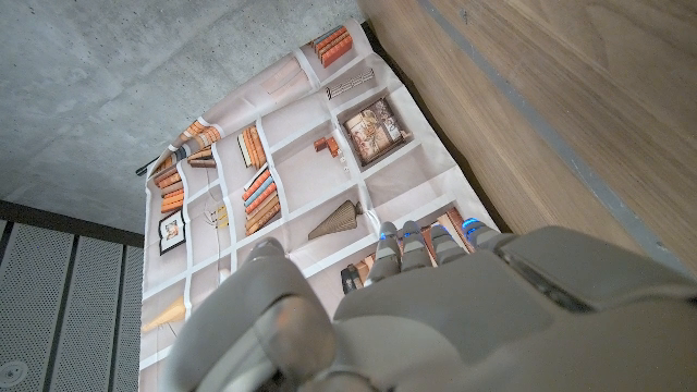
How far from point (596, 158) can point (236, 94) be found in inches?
32.57

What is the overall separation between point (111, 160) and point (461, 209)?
130.5 centimetres

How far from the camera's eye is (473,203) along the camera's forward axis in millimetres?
438

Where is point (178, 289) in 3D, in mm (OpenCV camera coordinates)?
(-442, 191, 622)

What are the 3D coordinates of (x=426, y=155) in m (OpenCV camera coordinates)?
(0.160, -0.102, 0.504)

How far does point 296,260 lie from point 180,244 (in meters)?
0.39

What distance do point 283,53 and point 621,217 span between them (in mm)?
966

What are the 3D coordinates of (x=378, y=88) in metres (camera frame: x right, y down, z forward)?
(0.073, -0.277, 0.609)

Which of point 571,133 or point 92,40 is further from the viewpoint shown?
point 92,40

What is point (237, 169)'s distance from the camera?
27.56 inches

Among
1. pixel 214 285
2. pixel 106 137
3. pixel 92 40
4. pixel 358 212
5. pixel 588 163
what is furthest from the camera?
pixel 106 137

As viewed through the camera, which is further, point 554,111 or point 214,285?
point 214,285

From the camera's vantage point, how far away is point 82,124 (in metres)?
0.85

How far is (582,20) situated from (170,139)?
1224mm

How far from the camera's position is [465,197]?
444mm

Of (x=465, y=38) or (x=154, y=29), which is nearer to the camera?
(x=465, y=38)

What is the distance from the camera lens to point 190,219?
69.3 cm

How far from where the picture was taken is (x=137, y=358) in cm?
104.5

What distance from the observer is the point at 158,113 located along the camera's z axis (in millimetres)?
898

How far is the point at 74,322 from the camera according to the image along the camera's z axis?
3.129ft

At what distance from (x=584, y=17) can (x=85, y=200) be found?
164.3cm

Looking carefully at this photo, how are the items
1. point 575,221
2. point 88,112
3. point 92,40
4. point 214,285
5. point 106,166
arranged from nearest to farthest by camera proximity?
point 575,221, point 214,285, point 92,40, point 88,112, point 106,166

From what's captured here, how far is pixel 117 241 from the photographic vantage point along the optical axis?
48.90 inches
